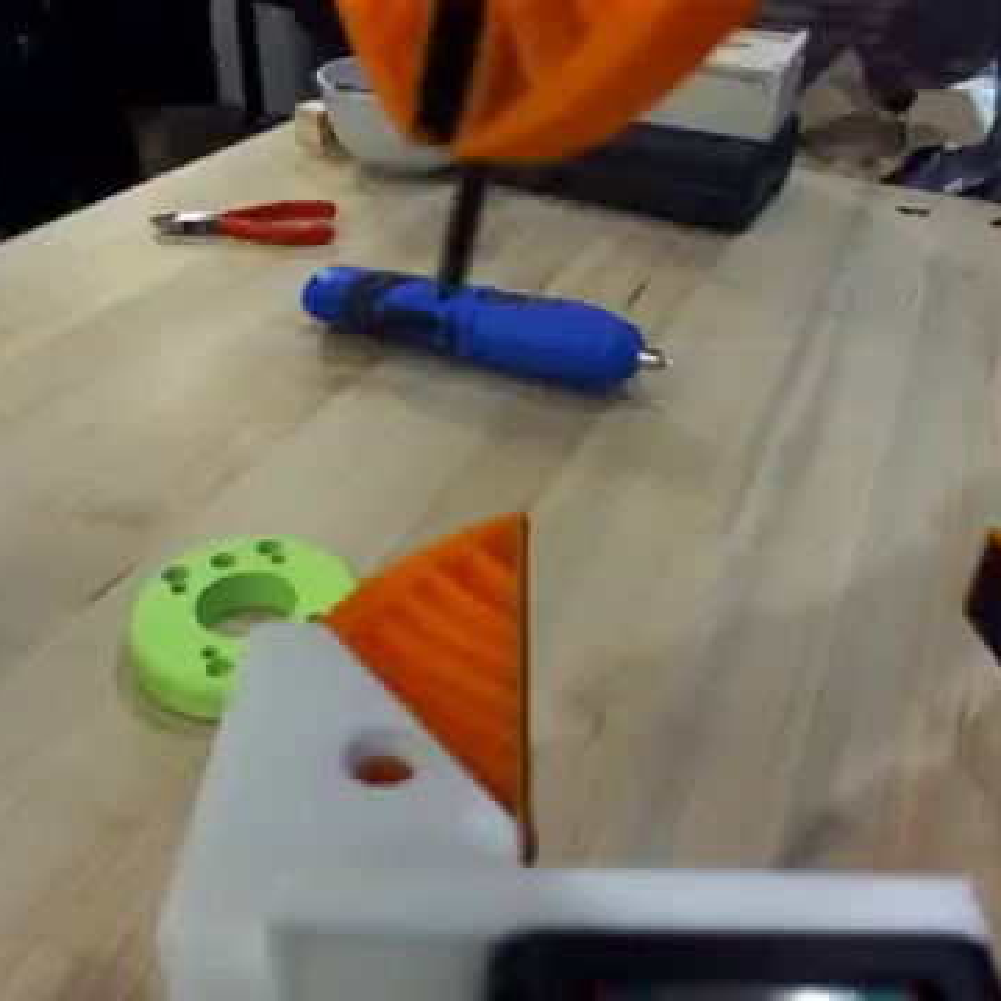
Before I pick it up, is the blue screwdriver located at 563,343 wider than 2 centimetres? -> yes
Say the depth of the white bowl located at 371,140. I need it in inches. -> Its depth is about 32.3 inches.
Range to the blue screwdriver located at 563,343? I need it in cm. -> I'd estimate 55.0 centimetres.
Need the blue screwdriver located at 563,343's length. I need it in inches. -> Estimated 8.6 inches.
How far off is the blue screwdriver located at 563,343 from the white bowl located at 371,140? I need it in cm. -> Close to 37.0 centimetres.
